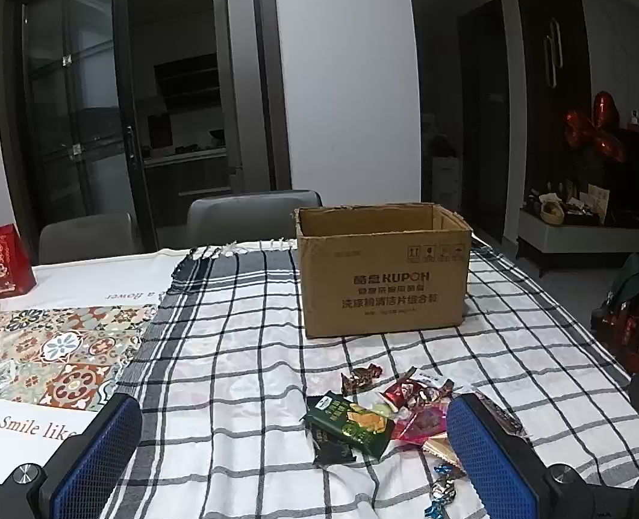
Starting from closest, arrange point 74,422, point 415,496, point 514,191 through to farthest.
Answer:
1. point 415,496
2. point 74,422
3. point 514,191

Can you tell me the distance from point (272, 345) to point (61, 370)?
1.101 feet

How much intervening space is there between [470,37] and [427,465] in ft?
12.047

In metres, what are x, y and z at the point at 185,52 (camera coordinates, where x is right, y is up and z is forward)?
(-1.295, 2.123, 3.151)

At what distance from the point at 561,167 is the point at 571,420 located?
267.0cm

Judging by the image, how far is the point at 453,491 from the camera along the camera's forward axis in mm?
262

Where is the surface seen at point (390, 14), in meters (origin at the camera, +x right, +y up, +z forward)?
(0.327, 1.082, 1.350)

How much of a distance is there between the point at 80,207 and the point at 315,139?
1293mm

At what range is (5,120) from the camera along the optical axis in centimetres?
136.0

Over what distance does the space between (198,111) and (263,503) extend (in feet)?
12.637

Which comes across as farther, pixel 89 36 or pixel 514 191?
pixel 514 191

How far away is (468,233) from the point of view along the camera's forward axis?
0.462 meters

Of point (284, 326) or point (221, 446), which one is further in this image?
point (284, 326)

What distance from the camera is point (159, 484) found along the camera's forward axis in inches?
11.07

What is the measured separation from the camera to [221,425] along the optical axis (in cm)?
35.9

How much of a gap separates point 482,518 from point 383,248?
0.327 m

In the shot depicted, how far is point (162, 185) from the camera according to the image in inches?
136.65

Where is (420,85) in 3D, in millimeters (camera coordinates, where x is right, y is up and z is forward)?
(457, 777, 1483)

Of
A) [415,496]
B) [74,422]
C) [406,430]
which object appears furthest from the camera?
[74,422]

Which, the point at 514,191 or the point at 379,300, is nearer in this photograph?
the point at 379,300

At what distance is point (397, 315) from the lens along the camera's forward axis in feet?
1.645

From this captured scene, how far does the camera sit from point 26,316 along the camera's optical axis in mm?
611

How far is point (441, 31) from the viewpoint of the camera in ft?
10.223
